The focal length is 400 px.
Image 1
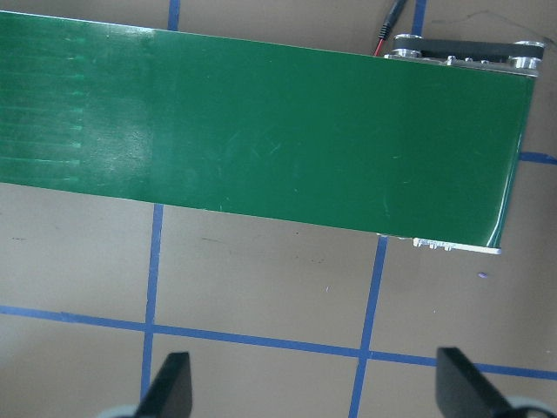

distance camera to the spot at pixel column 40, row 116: 14.0 inches
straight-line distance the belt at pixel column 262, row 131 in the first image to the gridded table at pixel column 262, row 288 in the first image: 7.3 inches
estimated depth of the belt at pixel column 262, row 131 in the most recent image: 13.8 inches
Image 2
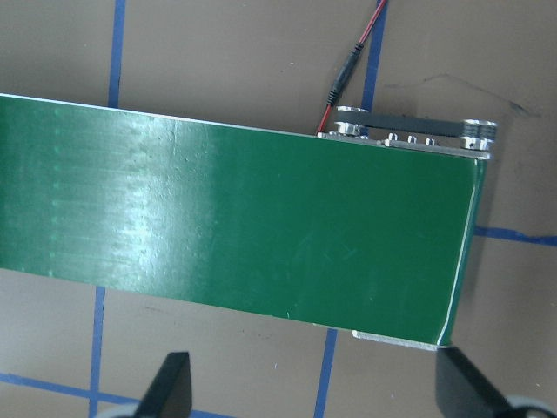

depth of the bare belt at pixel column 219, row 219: 12.9 inches
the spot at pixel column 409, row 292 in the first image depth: 17.5 inches
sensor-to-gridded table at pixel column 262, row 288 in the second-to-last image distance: 17.6 inches
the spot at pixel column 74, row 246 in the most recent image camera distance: 13.5 inches
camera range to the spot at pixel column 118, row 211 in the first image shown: 17.3 inches
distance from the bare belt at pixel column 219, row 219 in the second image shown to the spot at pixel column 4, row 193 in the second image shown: 7.4 inches
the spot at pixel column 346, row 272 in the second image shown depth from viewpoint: 12.8 inches
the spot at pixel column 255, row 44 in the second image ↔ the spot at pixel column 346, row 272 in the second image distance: 8.8 inches
